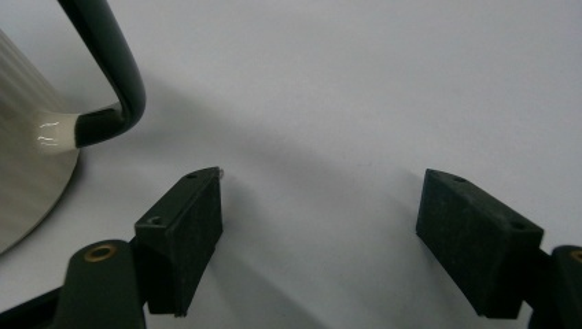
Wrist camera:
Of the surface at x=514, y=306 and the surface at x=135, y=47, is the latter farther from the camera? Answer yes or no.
yes
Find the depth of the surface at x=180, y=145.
12.0 centimeters
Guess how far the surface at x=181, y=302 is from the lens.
6.3 centimeters
